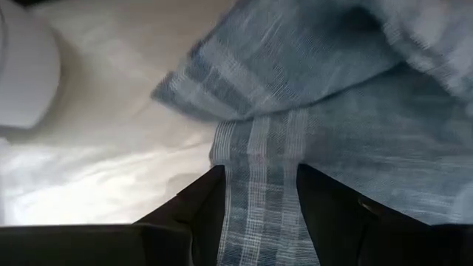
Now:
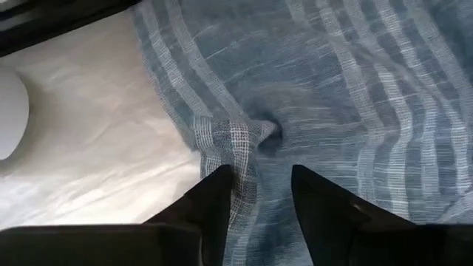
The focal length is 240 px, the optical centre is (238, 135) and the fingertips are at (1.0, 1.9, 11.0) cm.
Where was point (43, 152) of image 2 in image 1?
[70, 124]
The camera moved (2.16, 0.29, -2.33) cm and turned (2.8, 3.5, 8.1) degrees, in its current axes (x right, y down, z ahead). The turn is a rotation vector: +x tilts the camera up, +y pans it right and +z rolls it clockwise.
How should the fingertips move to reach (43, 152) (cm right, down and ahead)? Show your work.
Same point in image 1: (70, 124)
Lens distortion: small
Without the rotation = (70, 124) rotated by (-2.8, -3.5, -8.1) degrees = (48, 161)
Shift in y = 161 − 152 = 9 px, too small to triangulate
Depth ≈ 14.9 cm
Right of the camera ≈ -12.3 cm
Down from the camera ≈ 1.1 cm
Offset = (right, down, depth) − fingertips = (-12.3, 1.1, 14.9) − (1.0, 1.9, 11.0) = (-13.3, -0.8, 3.9) cm
If I closed now, would that point be between the fingertips? no
